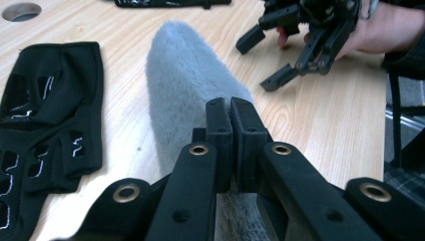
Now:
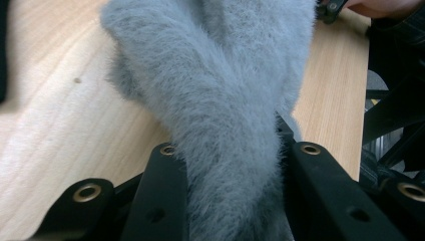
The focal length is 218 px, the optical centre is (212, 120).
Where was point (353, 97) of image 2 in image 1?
[370, 130]
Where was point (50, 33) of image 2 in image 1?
[123, 120]
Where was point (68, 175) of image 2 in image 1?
hidden
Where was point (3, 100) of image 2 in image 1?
[100, 167]
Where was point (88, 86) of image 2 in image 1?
[145, 152]
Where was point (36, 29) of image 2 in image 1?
[115, 119]
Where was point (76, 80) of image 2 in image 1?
[138, 149]
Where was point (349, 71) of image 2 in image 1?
[363, 105]
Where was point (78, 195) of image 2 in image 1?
on the gripper
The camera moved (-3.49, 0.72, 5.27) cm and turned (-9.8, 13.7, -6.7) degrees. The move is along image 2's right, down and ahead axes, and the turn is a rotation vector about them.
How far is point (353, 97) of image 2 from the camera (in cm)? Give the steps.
Match in image 1: (370, 130)
Lens distortion: small
Without the rotation = (370, 130) rotated by (9.8, -13.7, 6.7) degrees = (301, 107)
Disparity in x = 301 - 353 = -52 px
Pixels from centre = 301 - 212 = 89 px
Depth = (focal length * move right - pixels from centre * move ahead) / disparity = (218 * (-3.49) - 89 * 5.27) / (-52) = (-760.82 - 469.03) / (-52) = -1229.85 / (-52) = 23.7 cm
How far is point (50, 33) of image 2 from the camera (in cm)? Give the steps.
Match in image 1: (123, 120)
Lens distortion: small
Without the rotation = (123, 120) rotated by (9.8, -13.7, 6.7) degrees = (55, 64)
Disparity in y = 64 - 33 = 31 px
Pixels from centre = 64 - 120 = -56 px
Depth = (focal length * move down - pixels from centre * move ahead) / disparity = (218 * 0.72 - (-56) * 5.27) / 31 = (156.96 - (-295.12)) / 31 = 452.08 / 31 = 14.6 cm
